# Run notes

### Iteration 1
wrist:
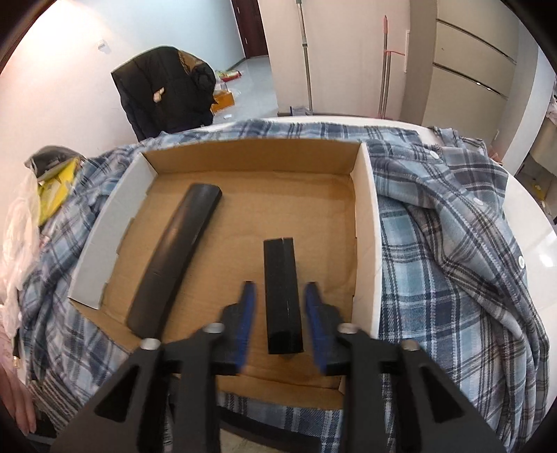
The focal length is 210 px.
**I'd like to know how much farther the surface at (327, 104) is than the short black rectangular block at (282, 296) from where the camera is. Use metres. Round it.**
Around 1.22 m.


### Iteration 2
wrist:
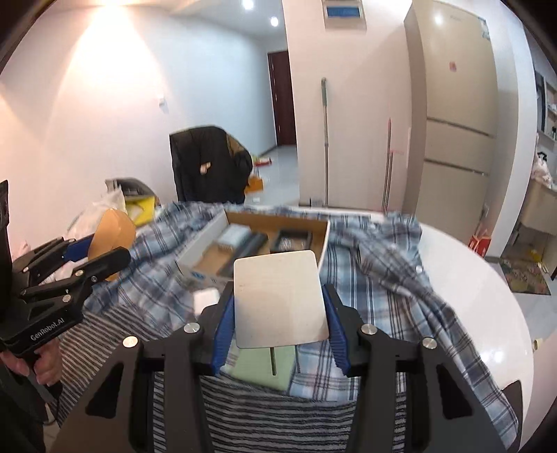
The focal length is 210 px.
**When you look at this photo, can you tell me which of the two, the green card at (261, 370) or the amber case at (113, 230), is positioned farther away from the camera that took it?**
The green card.

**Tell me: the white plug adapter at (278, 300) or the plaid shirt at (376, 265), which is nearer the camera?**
The white plug adapter.


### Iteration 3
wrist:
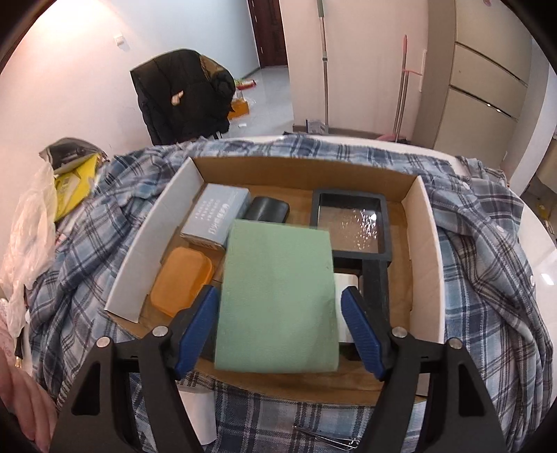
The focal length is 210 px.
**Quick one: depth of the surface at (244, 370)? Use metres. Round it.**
Around 0.10 m.

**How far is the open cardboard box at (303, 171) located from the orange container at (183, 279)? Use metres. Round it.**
Around 0.14 m.

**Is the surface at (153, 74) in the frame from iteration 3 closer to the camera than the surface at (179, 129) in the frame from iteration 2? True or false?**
True.

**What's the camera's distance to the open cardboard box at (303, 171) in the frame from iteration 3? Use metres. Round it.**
Around 0.20 m.

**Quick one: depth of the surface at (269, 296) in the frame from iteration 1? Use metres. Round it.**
Around 0.11 m.

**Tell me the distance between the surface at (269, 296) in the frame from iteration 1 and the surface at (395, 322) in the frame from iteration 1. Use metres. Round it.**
Around 0.09 m.

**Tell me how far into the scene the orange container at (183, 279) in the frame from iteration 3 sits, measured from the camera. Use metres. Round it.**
Around 0.16 m.

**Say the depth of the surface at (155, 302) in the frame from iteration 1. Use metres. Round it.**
Around 0.14 m.

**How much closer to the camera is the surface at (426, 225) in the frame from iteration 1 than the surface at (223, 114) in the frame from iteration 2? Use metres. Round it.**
2.43 m.

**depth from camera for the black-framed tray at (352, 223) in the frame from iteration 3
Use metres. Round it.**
Around 0.18 m.

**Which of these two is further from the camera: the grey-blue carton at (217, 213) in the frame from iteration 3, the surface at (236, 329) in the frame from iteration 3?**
The grey-blue carton at (217, 213) in the frame from iteration 3.

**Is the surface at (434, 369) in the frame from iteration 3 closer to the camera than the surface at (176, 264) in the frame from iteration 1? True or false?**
True.

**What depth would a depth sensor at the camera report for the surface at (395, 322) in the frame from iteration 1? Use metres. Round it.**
Around 0.12 m.

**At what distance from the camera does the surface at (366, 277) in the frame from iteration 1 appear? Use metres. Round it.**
Around 0.11 m.

